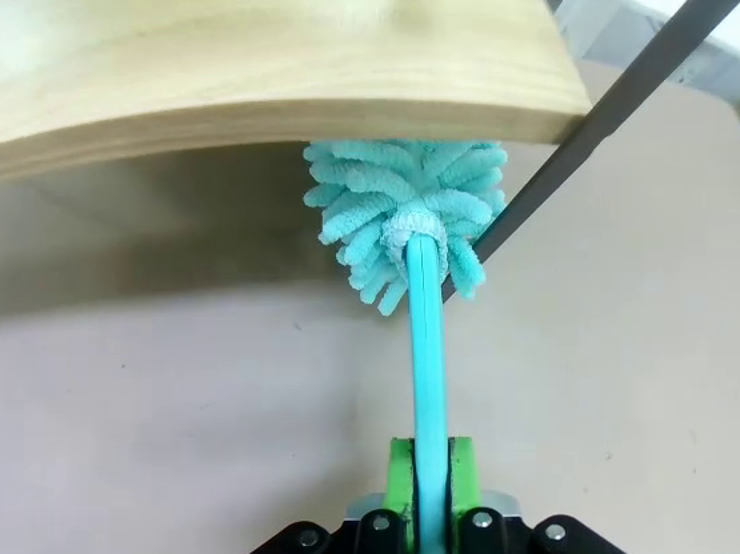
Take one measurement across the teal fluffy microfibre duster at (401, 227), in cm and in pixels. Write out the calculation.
Real size: about 5.2 cm
Edge pixels: (323, 227), (486, 227)
Size in the image = 486 - 323 = 163 px
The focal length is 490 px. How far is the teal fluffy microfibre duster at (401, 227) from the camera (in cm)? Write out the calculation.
Depth = focal length * real size / size in the image = 490 * 5.2 / 163 = 15.6 cm
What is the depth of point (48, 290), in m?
0.228
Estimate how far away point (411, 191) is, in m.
0.147
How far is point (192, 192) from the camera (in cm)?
25.2
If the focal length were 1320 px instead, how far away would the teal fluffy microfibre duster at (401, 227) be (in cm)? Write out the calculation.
Depth = focal length * real size / size in the image = 1320 * 5.2 / 163 = 42.1 cm
